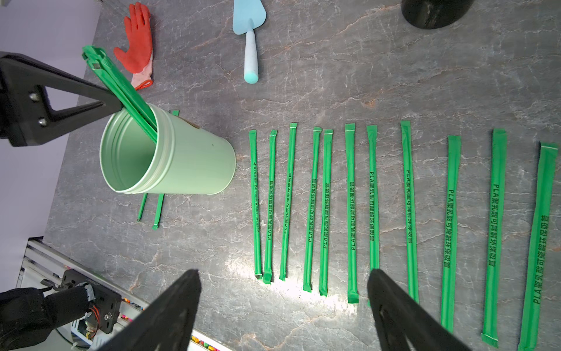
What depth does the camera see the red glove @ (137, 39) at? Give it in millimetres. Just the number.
491

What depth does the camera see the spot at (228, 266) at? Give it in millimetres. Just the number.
343

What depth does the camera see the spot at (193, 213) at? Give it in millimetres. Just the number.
382

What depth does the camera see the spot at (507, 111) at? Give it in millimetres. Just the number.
244

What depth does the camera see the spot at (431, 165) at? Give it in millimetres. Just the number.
264

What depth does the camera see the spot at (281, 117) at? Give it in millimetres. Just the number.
346

